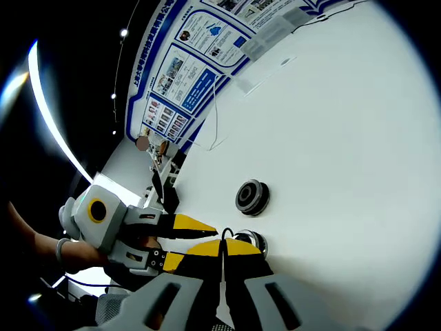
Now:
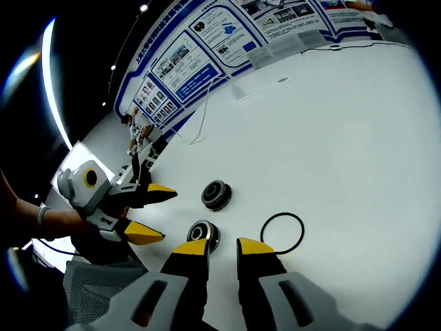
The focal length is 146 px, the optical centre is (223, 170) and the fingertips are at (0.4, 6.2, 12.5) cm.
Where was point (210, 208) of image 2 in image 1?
[248, 214]
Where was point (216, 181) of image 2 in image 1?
[248, 182]
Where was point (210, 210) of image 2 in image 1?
[249, 216]
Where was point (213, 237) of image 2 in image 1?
[260, 247]
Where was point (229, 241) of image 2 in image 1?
[277, 249]
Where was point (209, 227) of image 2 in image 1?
[252, 237]
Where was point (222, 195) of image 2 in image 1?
[260, 196]
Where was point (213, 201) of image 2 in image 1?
[250, 206]
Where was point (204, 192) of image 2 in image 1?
[238, 197]
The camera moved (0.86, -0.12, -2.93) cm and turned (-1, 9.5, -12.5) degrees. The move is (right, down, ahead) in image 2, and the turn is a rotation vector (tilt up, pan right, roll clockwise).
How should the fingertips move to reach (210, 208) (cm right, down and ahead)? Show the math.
Match in image 1: (248, 214)
Lens distortion: small
Corrected for the turn = (248, 214) rotated by (1, -9.5, 12.5) degrees = (214, 213)
Shift in y = 213 − 208 = 5 px, too small to triangulate
Depth ≈ 19.6 cm
Right of the camera = (x − centre x) × depth / focal length = (210 − 223) × 19.6 / 146 = -1.7 cm
Down from the camera = (y − centre y) × depth / focal length = (208 − 170) × 19.6 / 146 = 5.1 cm
From the fingertips = (right, down, depth) − fingertips = (-1.7, 5.1, 19.6) − (0.4, 6.2, 12.5) = (-2.1, -1.1, 7.1) cm
Would the fingertips close on that exact spot? no
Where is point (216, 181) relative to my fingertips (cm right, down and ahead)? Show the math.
Match in image 1: (248, 182)
Lens distortion: small
Corrected for the turn = (248, 182) rotated by (1, -9.5, 12.5) degrees = (221, 182)
Shift in x = 221 − 216 = 5 px, too small to triangulate
Depth ≈ 21.1 cm
Right of the camera = (x − centre x) × depth / focal length = (216 − 223) × 21.1 / 146 = -1.0 cm
Down from the camera = (y − centre y) × depth / focal length = (181 − 170) × 21.1 / 146 = 1.6 cm
From the fingertips = (right, down, depth) − fingertips = (-1.0, 1.6, 21.1) − (0.4, 6.2, 12.5) = (-1.4, -4.6, 8.6) cm
Would the fingertips close on that exact spot? no
